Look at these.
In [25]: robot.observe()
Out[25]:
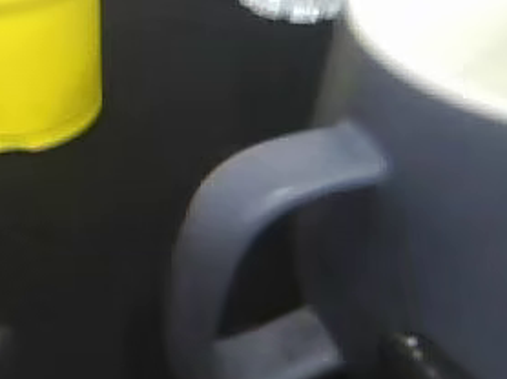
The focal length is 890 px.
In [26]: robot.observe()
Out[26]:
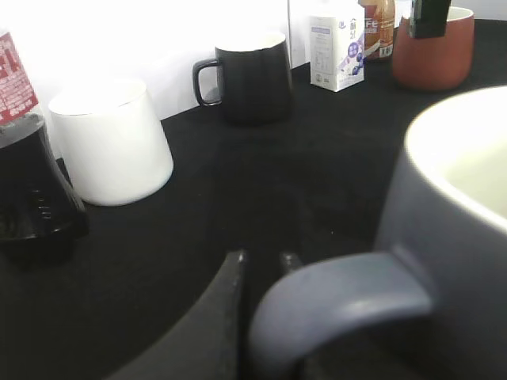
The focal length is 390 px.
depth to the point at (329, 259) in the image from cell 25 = 173 millimetres.
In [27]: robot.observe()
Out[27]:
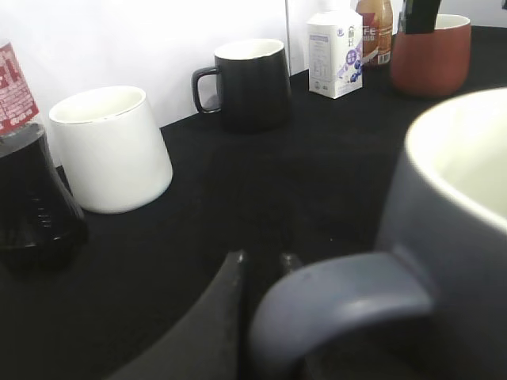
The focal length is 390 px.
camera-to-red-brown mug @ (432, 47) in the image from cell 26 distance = 437 millimetres.
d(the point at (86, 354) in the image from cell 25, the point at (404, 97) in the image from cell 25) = 95 millimetres.
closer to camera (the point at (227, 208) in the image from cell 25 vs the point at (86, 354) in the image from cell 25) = The point at (227, 208) in the image from cell 25.
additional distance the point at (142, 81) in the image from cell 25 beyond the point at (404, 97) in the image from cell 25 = 139 millimetres.
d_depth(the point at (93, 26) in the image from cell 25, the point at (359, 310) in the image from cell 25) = 80 millimetres.
